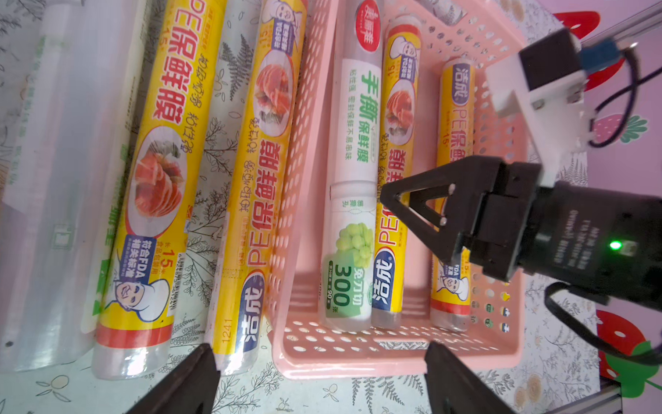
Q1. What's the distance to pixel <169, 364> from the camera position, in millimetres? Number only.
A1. 180

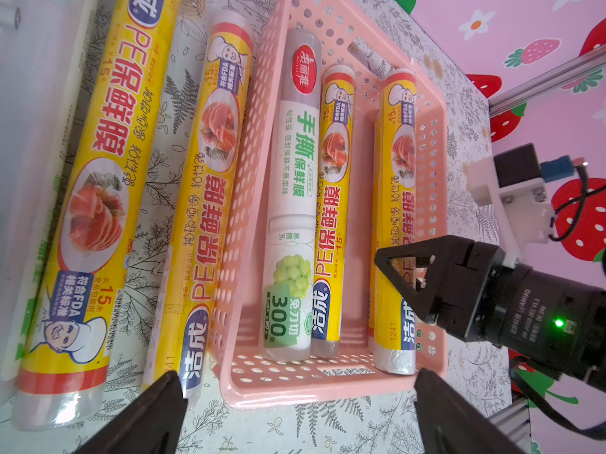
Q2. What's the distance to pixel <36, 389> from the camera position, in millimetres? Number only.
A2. 135

